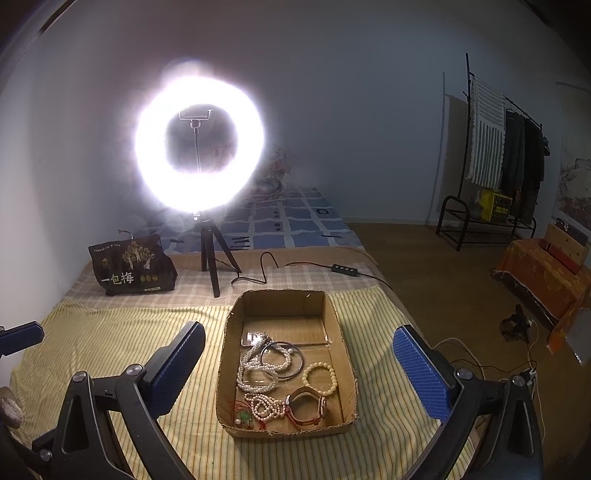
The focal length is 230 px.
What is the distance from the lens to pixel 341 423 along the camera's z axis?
0.828 ft

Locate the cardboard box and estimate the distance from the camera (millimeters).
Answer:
[345, 354], 303 millimeters

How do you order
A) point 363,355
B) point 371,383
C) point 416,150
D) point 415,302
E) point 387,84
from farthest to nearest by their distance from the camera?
point 416,150
point 387,84
point 415,302
point 363,355
point 371,383

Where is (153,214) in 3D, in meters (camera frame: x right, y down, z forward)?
(-0.821, -0.242, 1.097)

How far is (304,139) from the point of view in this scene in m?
1.555

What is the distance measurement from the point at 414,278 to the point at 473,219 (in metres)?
0.956

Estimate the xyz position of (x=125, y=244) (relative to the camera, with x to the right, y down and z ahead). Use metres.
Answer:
(-0.420, -0.031, 0.437)

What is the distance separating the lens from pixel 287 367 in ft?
1.127

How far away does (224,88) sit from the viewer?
0.340 m

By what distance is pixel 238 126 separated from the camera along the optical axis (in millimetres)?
383

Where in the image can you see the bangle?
(283, 360)

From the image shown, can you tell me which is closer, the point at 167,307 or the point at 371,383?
the point at 371,383

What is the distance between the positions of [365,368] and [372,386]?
3.6cm

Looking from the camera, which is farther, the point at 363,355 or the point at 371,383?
the point at 363,355

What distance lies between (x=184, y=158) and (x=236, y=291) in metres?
0.331

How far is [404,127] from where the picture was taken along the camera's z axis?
5.036ft

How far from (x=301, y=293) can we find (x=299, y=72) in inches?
65.86

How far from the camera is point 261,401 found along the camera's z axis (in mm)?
278

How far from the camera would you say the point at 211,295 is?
0.509m
